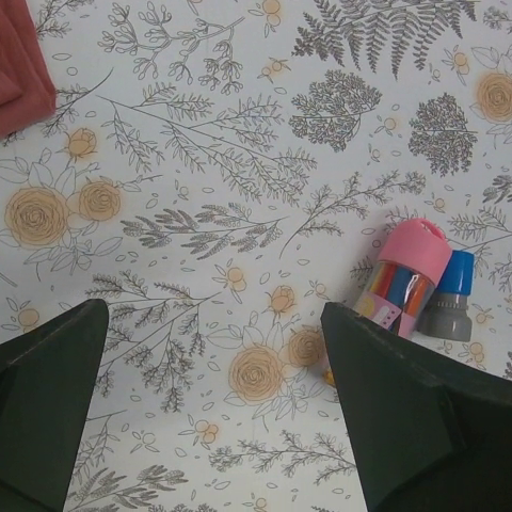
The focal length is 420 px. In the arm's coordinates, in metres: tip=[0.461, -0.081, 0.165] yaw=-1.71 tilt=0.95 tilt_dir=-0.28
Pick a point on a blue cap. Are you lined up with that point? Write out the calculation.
Blue cap: pixel (457, 277)
Where the gripper would land if lowered vertically: (176, 297)
Offset right in the image ~ 0.195 m
Offset up in the image ~ 0.014 m
Image right, in the arm's axes = (cos(yaw), sin(yaw)) = (cos(-1.71), sin(-1.71)) = (-0.139, -0.990)
Image up, in the arm's axes = (-sin(yaw), cos(yaw)) = (0.990, -0.139)
Move = offset right * image right + offset up * image up = 0.195 * (-0.139, -0.990) + 0.014 * (0.990, -0.139) = (-0.013, -0.195) m
New position = tip + move = (0.461, -0.081) + (-0.013, -0.195) = (0.448, -0.276) m
Length of the move = sqrt((-0.013)**2 + (-0.195)**2) = 0.195 m
Lined up (within 0.02 m)? 0.195 >= 0.02, so no
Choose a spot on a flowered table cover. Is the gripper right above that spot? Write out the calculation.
Flowered table cover: pixel (218, 180)
Where the gripper would land if lowered vertically: (176, 297)
Offset right in the image ~ 0.027 m
Offset up in the image ~ 0.081 m
Image right, in the arm's axes = (cos(yaw), sin(yaw)) = (cos(-1.71), sin(-1.71)) = (-0.139, -0.990)
Image up, in the arm's axes = (-sin(yaw), cos(yaw)) = (0.990, -0.139)
Move = offset right * image right + offset up * image up = 0.027 * (-0.139, -0.990) + 0.081 * (0.990, -0.139) = (0.076, -0.038) m
New position = tip + move = (0.461, -0.081) + (0.076, -0.038) = (0.537, -0.119) m
Length of the move = sqrt(0.076**2 + (-0.038)**2) = 0.085 m
Lined up (within 0.02 m)? 0.085 >= 0.02, so no
